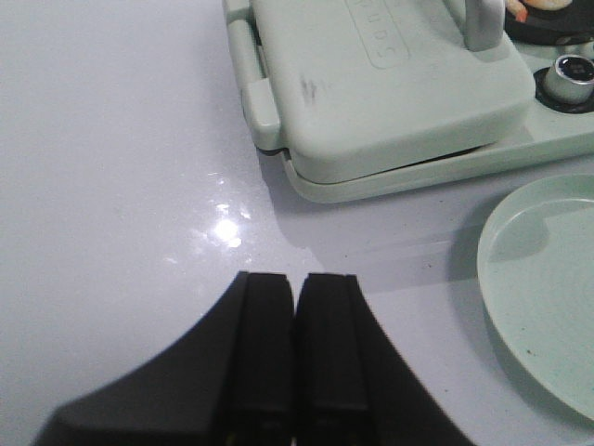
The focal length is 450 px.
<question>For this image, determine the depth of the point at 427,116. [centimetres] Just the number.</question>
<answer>29</answer>
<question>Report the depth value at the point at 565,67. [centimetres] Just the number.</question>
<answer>33</answer>
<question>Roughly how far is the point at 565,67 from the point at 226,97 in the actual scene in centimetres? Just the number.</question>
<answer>29</answer>
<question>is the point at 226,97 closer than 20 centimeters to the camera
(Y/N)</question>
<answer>N.</answer>
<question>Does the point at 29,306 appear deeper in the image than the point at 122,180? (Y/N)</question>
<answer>N.</answer>
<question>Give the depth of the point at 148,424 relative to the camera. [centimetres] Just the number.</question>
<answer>6</answer>
